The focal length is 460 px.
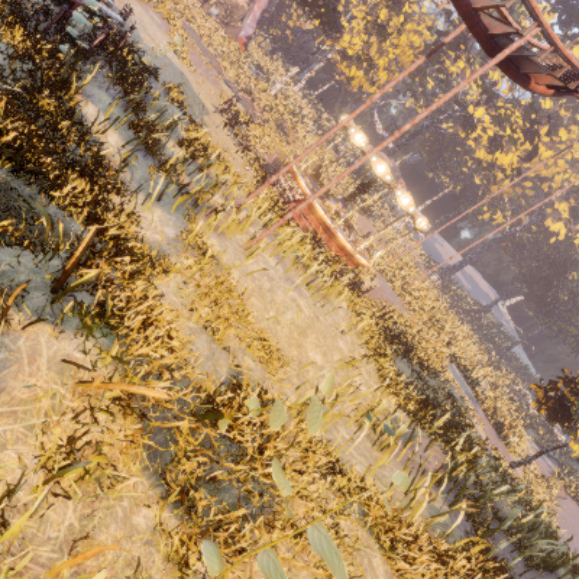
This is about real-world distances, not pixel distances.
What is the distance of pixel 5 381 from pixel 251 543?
337cm

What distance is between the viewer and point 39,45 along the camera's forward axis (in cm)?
1123

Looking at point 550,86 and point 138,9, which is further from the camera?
point 138,9

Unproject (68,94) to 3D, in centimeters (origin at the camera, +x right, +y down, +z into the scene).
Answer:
(-525, -463, 1016)

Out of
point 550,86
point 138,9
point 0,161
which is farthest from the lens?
point 138,9

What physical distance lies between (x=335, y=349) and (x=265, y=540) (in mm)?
9926

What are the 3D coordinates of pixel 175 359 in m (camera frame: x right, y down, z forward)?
(-1.60, 0.96, 6.28)

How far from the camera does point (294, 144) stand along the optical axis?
44.9 m

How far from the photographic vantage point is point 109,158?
36.5ft

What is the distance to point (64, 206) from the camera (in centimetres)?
637

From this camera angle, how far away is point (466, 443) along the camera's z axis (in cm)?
1715

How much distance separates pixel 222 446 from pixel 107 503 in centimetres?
179

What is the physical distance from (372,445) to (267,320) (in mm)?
4342

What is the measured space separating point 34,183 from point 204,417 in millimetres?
4053

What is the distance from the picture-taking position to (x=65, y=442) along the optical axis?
4095 mm

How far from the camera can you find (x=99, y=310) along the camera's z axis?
510cm

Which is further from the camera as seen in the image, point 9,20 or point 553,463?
point 553,463

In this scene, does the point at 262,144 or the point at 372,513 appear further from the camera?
the point at 262,144

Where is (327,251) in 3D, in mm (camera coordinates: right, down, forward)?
(1818, -2041, 24606)

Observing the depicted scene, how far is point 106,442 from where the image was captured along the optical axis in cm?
468

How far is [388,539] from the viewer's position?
320 inches

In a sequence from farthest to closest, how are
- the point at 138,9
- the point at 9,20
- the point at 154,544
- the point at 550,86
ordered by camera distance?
the point at 138,9 > the point at 550,86 > the point at 9,20 > the point at 154,544

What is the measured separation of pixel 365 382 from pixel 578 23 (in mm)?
46601
